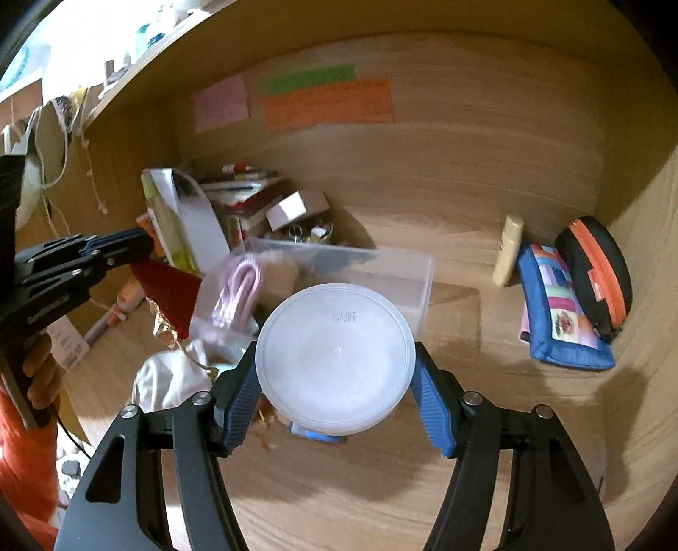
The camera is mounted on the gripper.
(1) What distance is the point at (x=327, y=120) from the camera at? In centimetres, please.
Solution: 33.4 centimetres
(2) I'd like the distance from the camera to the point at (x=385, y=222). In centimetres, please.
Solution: 40.4 centimetres
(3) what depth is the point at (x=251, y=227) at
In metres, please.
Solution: 0.381 metres
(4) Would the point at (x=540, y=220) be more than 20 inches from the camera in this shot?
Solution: no
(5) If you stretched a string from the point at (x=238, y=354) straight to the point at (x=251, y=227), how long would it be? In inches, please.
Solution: 8.0 inches
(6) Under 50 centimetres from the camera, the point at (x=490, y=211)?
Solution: yes
